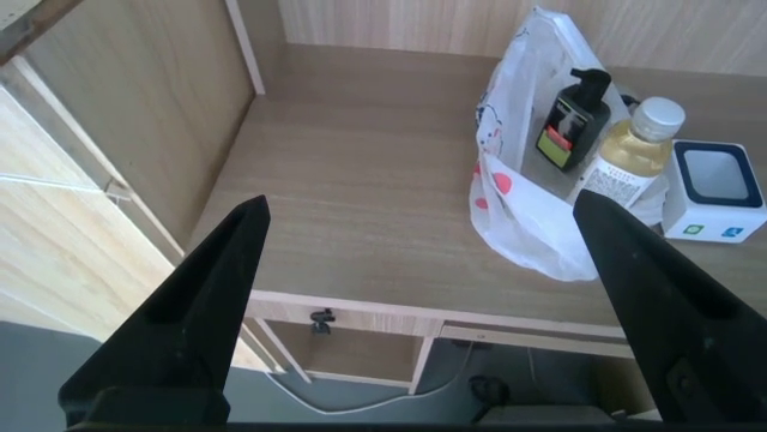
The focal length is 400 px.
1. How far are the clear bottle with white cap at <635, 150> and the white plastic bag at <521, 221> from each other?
Around 12.5cm, point to point.
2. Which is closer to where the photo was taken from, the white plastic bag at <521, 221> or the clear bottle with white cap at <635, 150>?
Pretty sure it's the clear bottle with white cap.
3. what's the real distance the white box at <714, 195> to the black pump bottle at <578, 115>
It's about 17.4cm.
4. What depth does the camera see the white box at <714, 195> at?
45.1cm from the camera.
